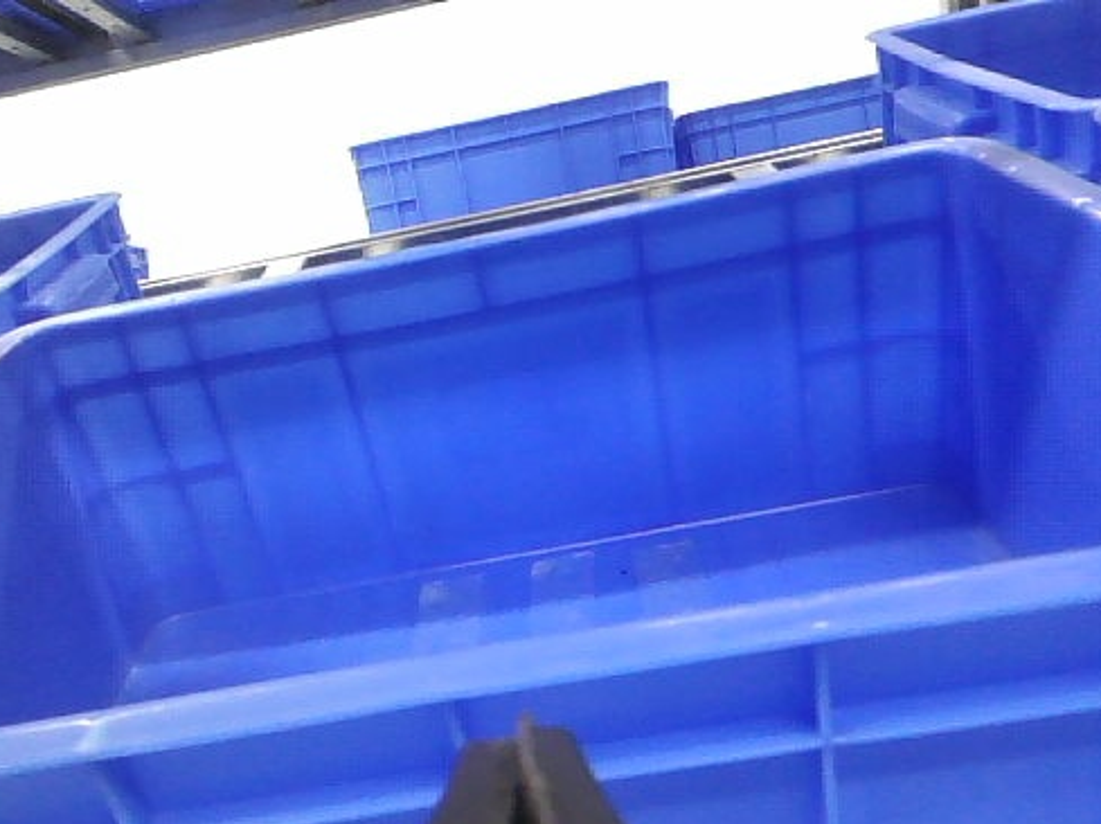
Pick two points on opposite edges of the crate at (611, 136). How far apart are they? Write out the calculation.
True size ≈ 38.3 cm
Edge pixels: (362, 190), (672, 124)
Apparent size = √((672 - 362)² + (190 - 124)²) = 317 px
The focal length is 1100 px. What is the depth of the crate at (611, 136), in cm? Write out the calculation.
Depth = focal length · true size / apparent size = 1100 · 38.3 / 317 = 132.9 cm
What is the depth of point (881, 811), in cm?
21.9
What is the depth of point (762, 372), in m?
0.487
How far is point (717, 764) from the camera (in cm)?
21.2
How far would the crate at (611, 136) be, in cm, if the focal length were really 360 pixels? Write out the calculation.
Depth = focal length · true size / apparent size = 360 · 38.3 / 317 = 43.5 cm
